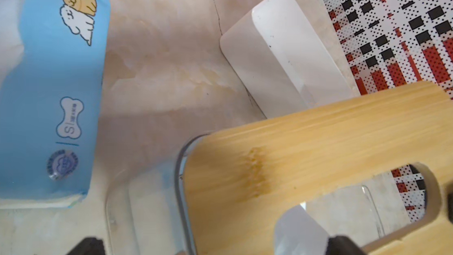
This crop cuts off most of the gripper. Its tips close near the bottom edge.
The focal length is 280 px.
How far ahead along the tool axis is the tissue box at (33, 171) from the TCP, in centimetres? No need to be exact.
Looking down the gripper's axis, the fingertips are behind the tissue box at (33, 171) by 4cm.
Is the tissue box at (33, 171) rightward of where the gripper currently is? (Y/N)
N
